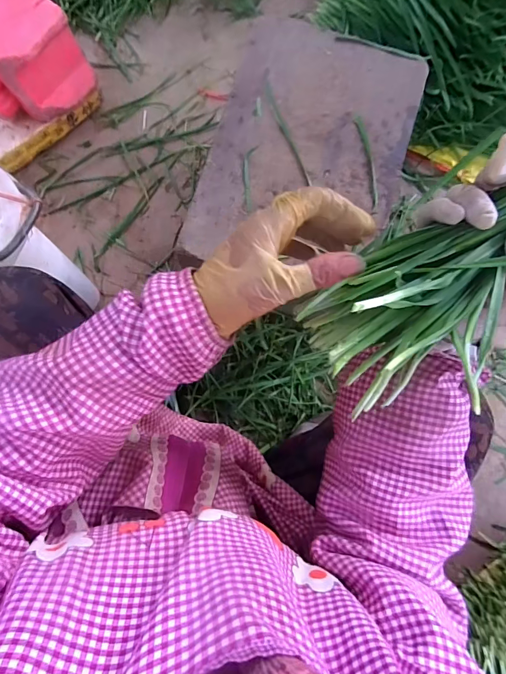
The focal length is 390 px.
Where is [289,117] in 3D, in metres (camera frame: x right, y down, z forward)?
(0.056, -0.343, 0.604)

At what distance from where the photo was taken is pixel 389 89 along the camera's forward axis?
2.035ft

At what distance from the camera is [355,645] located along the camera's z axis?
0.231m

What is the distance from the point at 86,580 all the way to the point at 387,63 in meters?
0.774

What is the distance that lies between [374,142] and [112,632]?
0.663m

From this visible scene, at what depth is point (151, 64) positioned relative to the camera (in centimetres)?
84.3

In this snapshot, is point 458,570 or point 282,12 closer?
point 458,570

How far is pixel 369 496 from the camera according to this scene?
1.068 feet

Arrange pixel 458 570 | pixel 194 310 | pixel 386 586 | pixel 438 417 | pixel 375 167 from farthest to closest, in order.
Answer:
pixel 458 570
pixel 375 167
pixel 438 417
pixel 386 586
pixel 194 310

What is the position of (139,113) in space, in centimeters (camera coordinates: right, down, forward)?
(-24.1, -47.4, 82.1)

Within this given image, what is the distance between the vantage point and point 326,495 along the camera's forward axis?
0.359 m

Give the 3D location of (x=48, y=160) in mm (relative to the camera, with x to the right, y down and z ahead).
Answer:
(-421, -363, 796)

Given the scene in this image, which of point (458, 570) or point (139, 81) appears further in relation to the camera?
point (139, 81)

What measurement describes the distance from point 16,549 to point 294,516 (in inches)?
10.20

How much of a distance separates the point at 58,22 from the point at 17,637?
2.752 feet

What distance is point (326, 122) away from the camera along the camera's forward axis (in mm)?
607

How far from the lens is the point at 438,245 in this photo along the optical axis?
258 mm

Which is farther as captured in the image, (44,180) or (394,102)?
(44,180)

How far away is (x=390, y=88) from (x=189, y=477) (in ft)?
2.138

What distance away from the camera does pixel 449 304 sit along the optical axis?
0.843ft

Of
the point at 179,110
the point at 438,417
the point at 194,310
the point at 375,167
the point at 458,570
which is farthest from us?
the point at 179,110

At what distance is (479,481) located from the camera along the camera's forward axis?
30.58 inches

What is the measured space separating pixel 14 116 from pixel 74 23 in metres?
0.273
